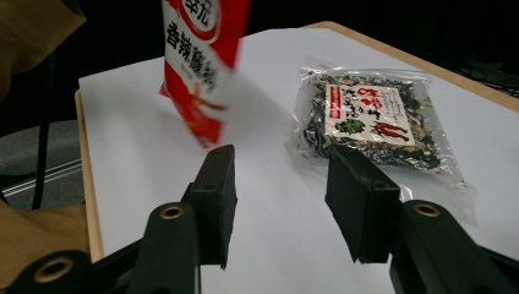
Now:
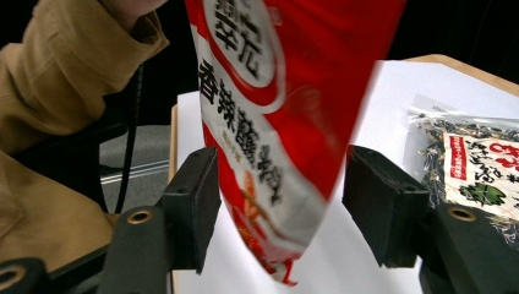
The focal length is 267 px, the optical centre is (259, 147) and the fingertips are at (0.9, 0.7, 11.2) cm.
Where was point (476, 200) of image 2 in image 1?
[346, 131]
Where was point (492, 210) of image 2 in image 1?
[356, 136]
